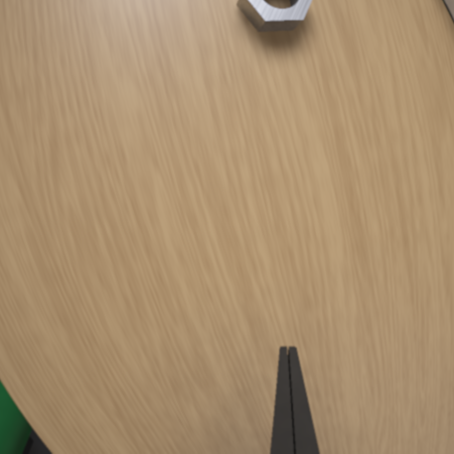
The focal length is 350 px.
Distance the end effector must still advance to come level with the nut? About 110 mm, forward only.
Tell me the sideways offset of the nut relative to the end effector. 5 mm to the left, approximately.
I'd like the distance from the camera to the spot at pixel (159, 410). Estimated at 222 mm.
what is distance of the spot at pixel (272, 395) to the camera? It's 240 mm away.
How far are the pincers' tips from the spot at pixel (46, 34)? I'd put it at 218 mm.
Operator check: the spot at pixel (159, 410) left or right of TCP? Left!
